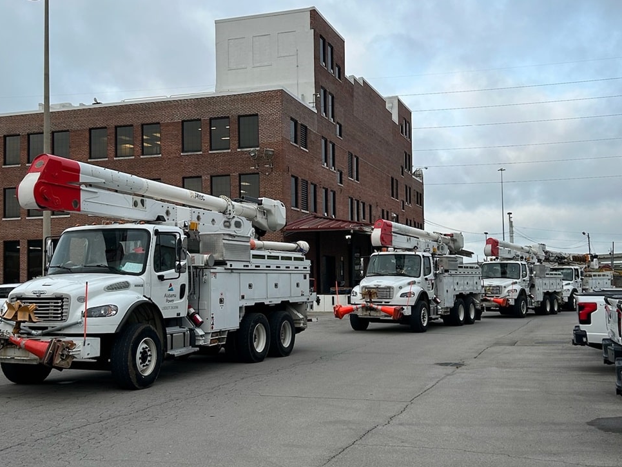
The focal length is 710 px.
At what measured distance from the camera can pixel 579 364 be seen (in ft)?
44.1

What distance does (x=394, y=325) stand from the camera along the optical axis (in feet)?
82.0

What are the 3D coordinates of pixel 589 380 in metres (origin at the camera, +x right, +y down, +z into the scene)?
(4.49, 2.37, 11.34)

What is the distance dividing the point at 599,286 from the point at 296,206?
1729cm

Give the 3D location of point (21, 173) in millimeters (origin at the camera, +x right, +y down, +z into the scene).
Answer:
(-17228, -3588, 42167)

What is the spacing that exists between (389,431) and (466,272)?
712 inches

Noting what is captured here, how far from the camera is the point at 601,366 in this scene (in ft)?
43.3

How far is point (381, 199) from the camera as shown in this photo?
58.0 meters

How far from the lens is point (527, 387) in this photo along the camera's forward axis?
10709 millimetres

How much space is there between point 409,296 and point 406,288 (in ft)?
0.85

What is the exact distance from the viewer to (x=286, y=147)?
127 ft

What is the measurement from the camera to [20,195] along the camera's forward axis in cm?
1022

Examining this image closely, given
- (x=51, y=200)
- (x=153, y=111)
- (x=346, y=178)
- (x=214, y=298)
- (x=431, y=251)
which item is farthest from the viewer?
(x=346, y=178)

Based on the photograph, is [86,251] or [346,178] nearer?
[86,251]

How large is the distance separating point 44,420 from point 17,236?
120ft

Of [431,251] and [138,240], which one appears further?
[431,251]

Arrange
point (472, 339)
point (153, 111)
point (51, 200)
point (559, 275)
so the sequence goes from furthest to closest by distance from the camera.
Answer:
point (153, 111) → point (559, 275) → point (472, 339) → point (51, 200)

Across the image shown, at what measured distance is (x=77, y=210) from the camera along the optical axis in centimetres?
1086

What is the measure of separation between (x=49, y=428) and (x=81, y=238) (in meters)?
4.12

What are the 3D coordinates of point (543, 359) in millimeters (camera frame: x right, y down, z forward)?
(4758, 2577, 14394)

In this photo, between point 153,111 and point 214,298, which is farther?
point 153,111

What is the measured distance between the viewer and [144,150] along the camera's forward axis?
40.2m

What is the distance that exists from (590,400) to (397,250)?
43.7ft
